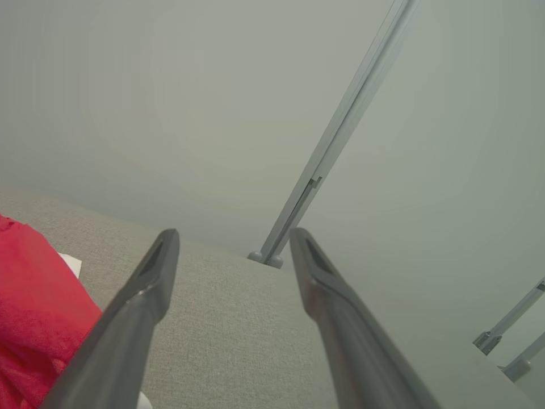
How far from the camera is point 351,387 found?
0.060 meters

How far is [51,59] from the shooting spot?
482mm

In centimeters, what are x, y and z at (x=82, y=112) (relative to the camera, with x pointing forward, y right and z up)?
(53.8, -39.8, 19.3)

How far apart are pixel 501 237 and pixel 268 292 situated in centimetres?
90.7

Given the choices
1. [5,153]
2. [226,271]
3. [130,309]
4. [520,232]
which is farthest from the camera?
[520,232]

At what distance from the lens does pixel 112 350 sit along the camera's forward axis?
2.28 inches

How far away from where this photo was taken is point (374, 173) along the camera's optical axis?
773 mm

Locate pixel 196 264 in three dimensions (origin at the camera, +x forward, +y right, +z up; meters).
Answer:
(0.388, -0.106, -0.086)

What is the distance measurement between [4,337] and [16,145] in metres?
0.608

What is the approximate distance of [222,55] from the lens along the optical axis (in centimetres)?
56.0

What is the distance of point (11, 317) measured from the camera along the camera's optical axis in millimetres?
128

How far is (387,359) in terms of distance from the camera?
6.1cm

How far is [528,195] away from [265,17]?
91.8cm

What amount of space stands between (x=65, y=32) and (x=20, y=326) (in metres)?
0.577

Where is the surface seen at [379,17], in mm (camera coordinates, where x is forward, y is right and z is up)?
(597, 225, 393)

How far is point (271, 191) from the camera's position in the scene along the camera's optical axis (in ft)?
2.390

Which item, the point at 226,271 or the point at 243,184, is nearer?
the point at 226,271

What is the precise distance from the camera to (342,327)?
6.9cm

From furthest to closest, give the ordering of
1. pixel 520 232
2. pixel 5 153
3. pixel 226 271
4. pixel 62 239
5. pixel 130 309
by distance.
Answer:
1. pixel 520 232
2. pixel 5 153
3. pixel 226 271
4. pixel 62 239
5. pixel 130 309

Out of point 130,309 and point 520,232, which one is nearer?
point 130,309

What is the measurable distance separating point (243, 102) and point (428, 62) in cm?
43.5

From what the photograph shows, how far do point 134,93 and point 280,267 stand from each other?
23.45 inches

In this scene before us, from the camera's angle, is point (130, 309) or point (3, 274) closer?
point (130, 309)
